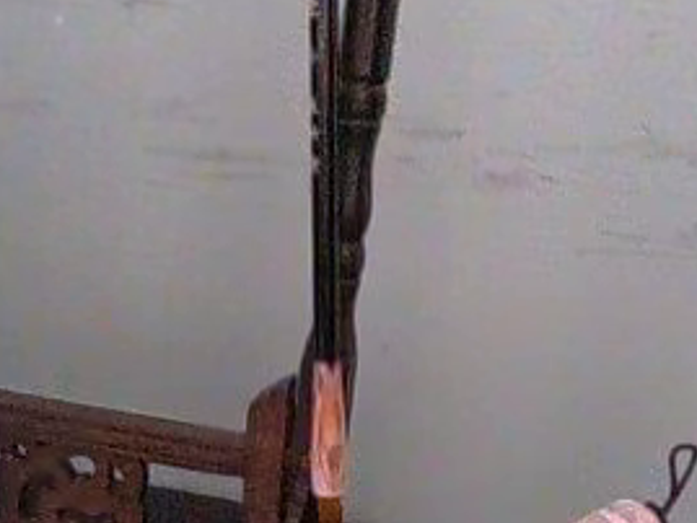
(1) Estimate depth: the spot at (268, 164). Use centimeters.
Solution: 44 centimeters
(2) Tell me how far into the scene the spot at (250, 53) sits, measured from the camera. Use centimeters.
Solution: 43 centimeters
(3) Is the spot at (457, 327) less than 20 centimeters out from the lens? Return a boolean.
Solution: false
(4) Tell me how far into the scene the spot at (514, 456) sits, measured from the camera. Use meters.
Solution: 0.44 meters
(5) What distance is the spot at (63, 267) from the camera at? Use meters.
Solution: 0.47 meters
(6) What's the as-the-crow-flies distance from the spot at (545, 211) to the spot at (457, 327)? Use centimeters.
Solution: 6 centimeters
